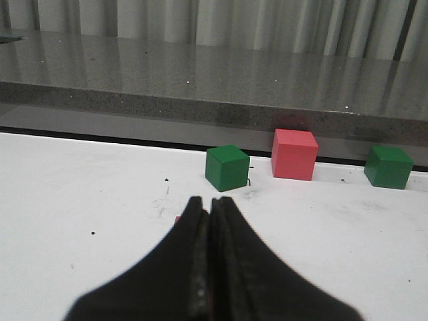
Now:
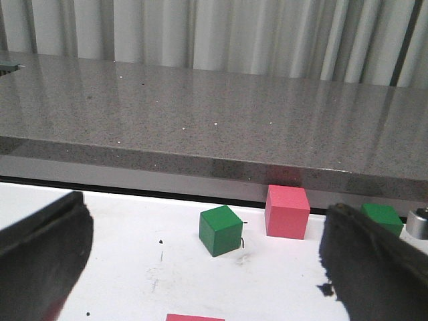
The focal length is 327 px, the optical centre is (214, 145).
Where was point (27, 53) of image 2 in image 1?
[30, 29]
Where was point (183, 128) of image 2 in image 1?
[187, 81]
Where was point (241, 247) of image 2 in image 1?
[247, 185]
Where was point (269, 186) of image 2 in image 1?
[276, 131]
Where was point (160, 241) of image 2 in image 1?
[166, 179]
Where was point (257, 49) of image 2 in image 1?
[260, 24]
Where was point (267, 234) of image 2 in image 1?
[274, 175]
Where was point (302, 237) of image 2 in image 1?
[310, 178]
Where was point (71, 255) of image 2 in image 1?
on the gripper
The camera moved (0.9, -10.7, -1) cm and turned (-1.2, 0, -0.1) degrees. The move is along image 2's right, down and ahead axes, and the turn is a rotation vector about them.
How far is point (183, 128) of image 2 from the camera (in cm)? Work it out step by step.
In image 1: (187, 81)
Lens distortion: small
Without the rotation = (187, 81) rotated by (1.2, 0, 0.1) degrees = (187, 74)
Disparity in y = 74 - 128 = -54 px
Pixels from centre = 74 - 145 = -71 px
Depth = (focal length × move down - pixels from centre × move ahead) / disparity = (327 × (-10.7) - (-71) × (-1)) / (-54) = (-3498.9 - 71) / (-54) = -3569.9 / (-54) = 66.1 cm
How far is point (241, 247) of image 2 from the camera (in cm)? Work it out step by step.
In image 1: (247, 185)
Lens distortion: small
Without the rotation = (247, 185) rotated by (1.2, 0, 0.1) degrees = (247, 178)
Disparity in y = 178 - 247 = -69 px
Pixels from centre = 178 - 145 = 33 px
Depth = (focal length × move down - pixels from centre × move ahead) / disparity = (327 × (-10.7) - 33 × (-1)) / (-69) = (-3498.9 - (-33)) / (-69) = -3465.9 / (-69) = 50.2 cm
